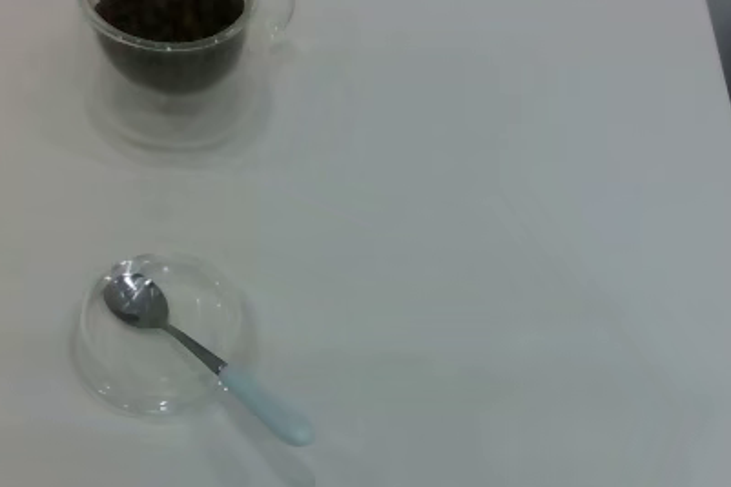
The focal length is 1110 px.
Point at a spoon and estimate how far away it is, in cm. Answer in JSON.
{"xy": [137, 300], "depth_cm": 53.5}
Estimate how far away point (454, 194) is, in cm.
59.9
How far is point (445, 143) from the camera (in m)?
0.62
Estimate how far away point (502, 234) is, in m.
0.59
